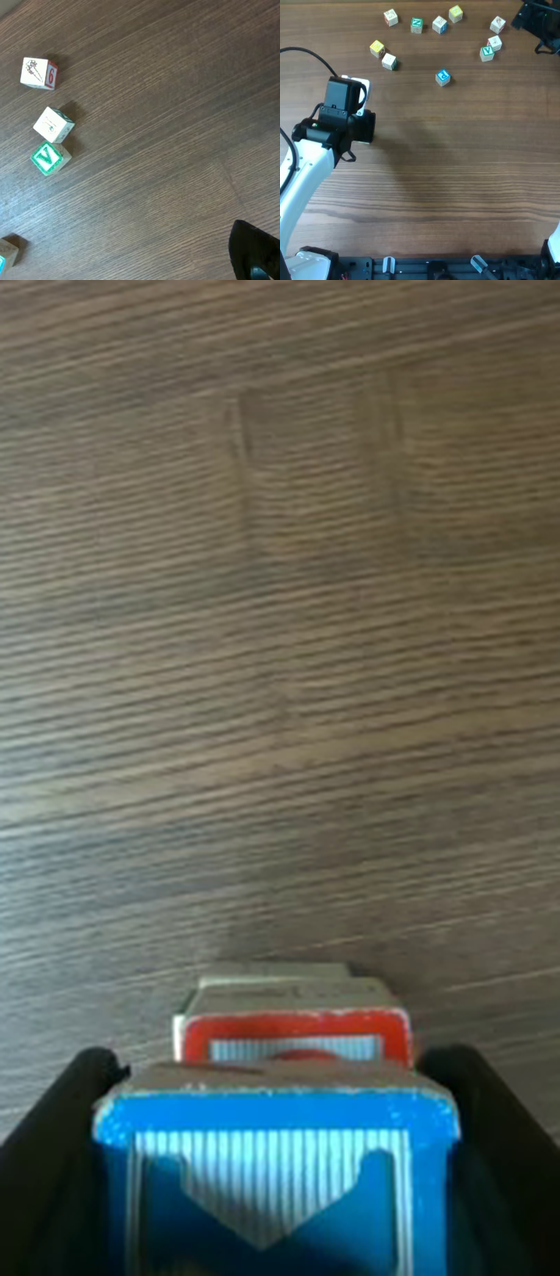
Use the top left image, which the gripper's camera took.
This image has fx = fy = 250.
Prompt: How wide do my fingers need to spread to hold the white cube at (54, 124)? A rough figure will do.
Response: ~4 cm

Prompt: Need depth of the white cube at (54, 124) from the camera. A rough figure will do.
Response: ~28 cm

